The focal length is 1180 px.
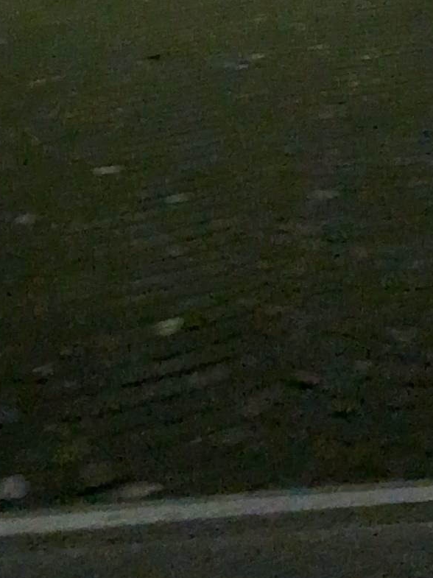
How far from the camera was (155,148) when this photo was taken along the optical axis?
4.87m

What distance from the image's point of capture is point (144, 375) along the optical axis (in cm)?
332

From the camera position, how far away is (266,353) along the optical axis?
3373mm

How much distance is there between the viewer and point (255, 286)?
3.73 metres

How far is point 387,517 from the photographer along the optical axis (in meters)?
2.40

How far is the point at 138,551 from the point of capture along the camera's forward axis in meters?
2.28

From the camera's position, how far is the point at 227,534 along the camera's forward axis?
7.71 ft

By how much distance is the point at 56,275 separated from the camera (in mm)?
3930

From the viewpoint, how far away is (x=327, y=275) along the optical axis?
12.3 feet
